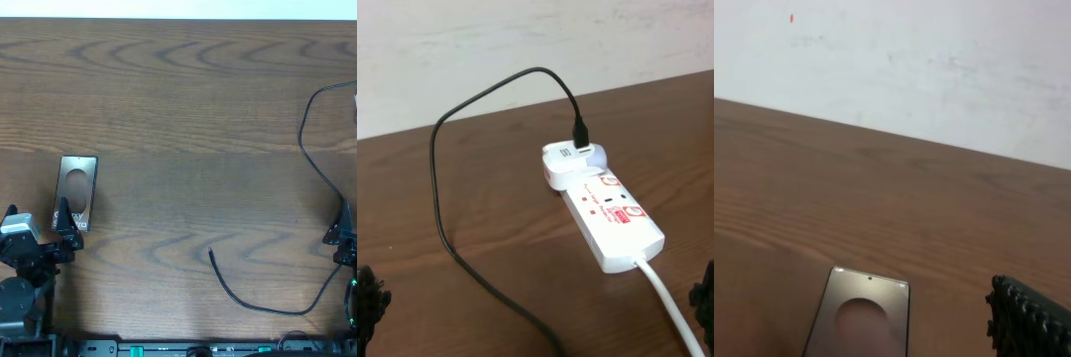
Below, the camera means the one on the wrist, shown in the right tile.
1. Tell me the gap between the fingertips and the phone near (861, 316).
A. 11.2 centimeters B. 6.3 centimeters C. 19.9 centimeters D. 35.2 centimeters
C
